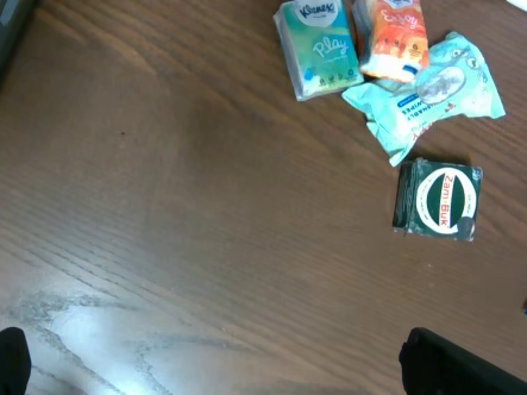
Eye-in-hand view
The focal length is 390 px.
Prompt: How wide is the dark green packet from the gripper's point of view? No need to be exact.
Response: ~65 mm

